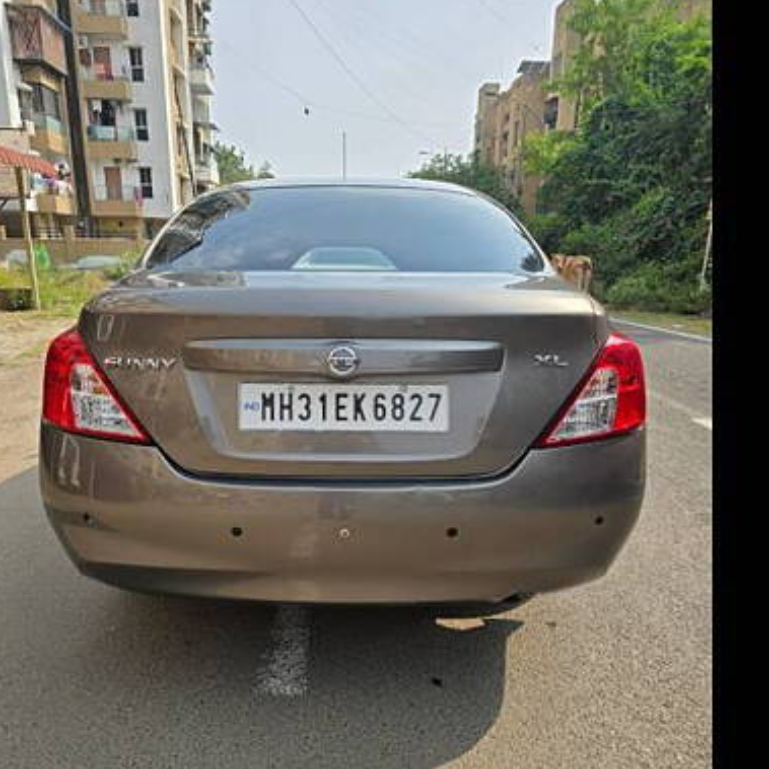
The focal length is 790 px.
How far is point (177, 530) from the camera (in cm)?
206.4
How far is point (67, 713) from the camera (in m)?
2.382
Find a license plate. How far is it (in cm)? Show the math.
Location: (343, 406)
Opposite edges: (240, 404), (447, 408)
Span in the image = sqrt((447 - 240)**2 + (408 - 404)**2) = 207 px
Actual span ~ 53.4 cm
Distance from the camera = focal length * actual span / span in the image = 790 * 53.4 / 207 = 203.8 cm
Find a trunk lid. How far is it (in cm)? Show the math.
Location: (388, 341)
Opposite edges: (92, 354), (587, 366)
Span in the image = sqrt((587 - 92)**2 + (366 - 354)**2) = 495 px
Actual span ~ 128.5 cm
Distance from the camera = focal length * actual span / span in the image = 790 * 128.5 / 495 = 205.1 cm
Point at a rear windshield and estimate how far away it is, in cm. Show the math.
Location: (343, 232)
Opposite edges: (165, 232), (530, 240)
Span in the image = sqrt((530 - 165)**2 + (240 - 232)**2) = 365 px
Actual span ~ 131.9 cm
Distance from the camera = focal length * actual span / span in the image = 790 * 131.9 / 365 = 285.5 cm
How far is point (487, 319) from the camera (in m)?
2.043
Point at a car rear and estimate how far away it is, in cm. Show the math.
Location: (341, 406)
Opposite edges: (45, 406), (642, 406)
Span in the image = 642 - 45 = 597 px
Actual span ~ 156.4 cm
Distance from the camera = focal length * actual span / span in the image = 790 * 156.4 / 597 = 207.0 cm
